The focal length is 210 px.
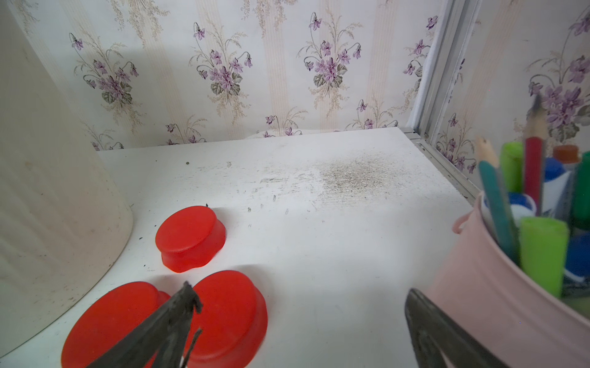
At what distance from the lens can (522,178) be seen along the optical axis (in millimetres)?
105

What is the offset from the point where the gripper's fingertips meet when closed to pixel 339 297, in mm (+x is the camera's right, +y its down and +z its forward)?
(39, 49, 99)

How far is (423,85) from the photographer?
17.81 inches

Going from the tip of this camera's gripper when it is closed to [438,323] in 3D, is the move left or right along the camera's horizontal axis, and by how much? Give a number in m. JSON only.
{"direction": "right", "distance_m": 0.049}

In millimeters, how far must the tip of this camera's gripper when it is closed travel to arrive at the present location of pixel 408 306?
49

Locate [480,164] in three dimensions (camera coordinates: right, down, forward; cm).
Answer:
(7.7, -0.7, 8.7)

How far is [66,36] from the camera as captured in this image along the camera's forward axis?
0.387 m

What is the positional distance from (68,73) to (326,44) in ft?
1.746

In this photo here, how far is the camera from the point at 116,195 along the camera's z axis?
0.258 meters

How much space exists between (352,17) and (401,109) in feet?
0.721

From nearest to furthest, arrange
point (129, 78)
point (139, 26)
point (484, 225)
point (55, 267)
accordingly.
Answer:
point (484, 225) → point (55, 267) → point (139, 26) → point (129, 78)

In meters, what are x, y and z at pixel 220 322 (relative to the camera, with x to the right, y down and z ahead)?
(-0.058, 0.099, 0.157)

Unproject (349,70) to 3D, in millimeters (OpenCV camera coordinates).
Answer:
(115, -228, 451)

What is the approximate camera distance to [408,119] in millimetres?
509

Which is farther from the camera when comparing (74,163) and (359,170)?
(359,170)

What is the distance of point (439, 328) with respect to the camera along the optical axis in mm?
71

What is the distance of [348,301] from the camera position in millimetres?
191

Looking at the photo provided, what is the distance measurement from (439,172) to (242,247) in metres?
0.313

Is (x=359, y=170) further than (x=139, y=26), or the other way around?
(x=139, y=26)

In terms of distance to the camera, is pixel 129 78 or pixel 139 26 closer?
pixel 139 26

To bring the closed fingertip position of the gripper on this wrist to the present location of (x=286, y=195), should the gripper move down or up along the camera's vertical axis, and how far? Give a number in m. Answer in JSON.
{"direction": "up", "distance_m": 0.033}

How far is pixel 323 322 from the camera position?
0.590ft

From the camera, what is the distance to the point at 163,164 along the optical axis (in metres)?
0.400

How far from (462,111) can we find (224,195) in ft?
1.431

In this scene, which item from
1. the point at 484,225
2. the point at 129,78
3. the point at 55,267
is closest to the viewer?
the point at 484,225

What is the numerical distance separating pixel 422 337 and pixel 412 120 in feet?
1.679

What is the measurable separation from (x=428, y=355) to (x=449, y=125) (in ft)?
1.455
